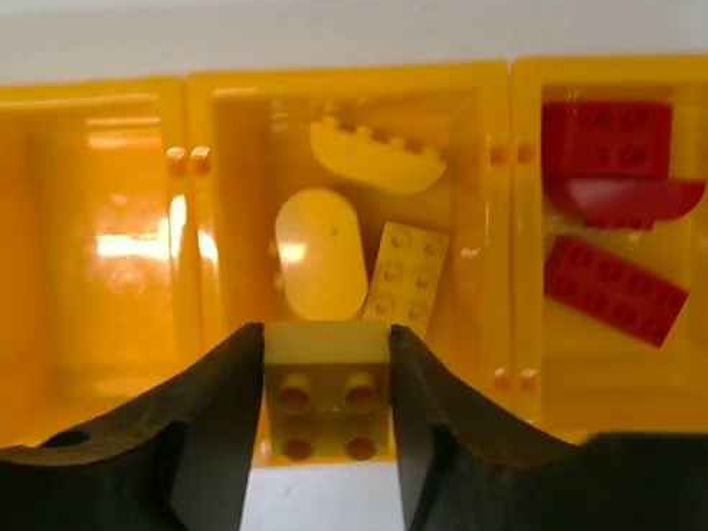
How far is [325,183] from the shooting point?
0.283 m

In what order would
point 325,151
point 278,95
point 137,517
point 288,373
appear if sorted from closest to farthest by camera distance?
1. point 137,517
2. point 288,373
3. point 278,95
4. point 325,151

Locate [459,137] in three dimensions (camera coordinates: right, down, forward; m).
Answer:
(0.045, -0.055, 0.241)

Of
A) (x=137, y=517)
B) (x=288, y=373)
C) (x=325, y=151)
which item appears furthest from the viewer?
(x=325, y=151)

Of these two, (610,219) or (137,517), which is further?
(610,219)

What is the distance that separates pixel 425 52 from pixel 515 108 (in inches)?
3.53

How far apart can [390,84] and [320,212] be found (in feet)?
0.229

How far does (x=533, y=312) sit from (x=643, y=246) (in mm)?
111

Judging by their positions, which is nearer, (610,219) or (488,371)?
(488,371)

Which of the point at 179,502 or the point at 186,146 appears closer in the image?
the point at 179,502

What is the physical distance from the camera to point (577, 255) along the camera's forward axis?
26.8 cm

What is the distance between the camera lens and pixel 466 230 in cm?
24.5

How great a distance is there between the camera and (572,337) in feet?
0.967

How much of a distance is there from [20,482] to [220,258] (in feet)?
0.577

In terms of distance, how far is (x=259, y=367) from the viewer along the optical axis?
139 millimetres

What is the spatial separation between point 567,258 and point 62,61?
26.9 cm

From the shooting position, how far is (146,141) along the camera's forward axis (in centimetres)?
28.4

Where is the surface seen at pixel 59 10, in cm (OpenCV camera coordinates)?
(-14.8, -12.8, 27.9)

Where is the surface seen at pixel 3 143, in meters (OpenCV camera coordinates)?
(-0.165, -0.058, 0.262)

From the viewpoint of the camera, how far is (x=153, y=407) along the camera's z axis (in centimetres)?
8.8

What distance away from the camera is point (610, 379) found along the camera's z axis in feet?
0.975

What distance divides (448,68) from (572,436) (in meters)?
0.168

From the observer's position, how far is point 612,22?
0.275 meters
